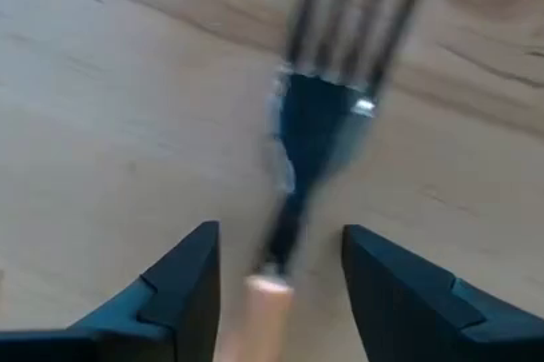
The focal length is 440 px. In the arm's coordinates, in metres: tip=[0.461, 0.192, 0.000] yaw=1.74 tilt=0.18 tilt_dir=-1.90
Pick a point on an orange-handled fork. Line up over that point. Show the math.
Orange-handled fork: at (284, 246)
Going straight down, the gripper lands at: (293, 237)
Error right in the image: about -0.002 m
Error up in the image: about -0.003 m
Image right, in the arm's axes = (cos(yaw), sin(yaw)) = (cos(1.74), sin(1.74)) = (-0.168, 0.986)
Image up, in the arm's axes = (-sin(yaw), cos(yaw)) = (-0.986, -0.168)
Move = error right * image right + error up * image up = -0.002 * (-0.168, 0.986) + (-0.003) * (-0.986, -0.168) = (0.003, -0.001) m
New position = tip + move = (0.461, 0.192) + (0.003, -0.001) = (0.464, 0.191) m
Distance to move = sqrt(0.003^2 + (-0.001)^2) = 0.003 m
Lined up before the move (within 0.02 m)? 0.003 < 0.02, so yes
